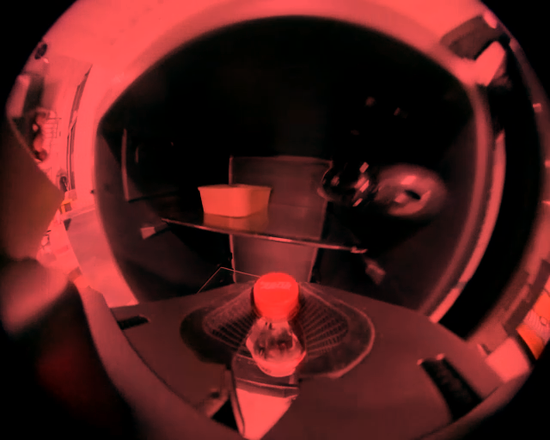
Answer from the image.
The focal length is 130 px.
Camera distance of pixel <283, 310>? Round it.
7 cm
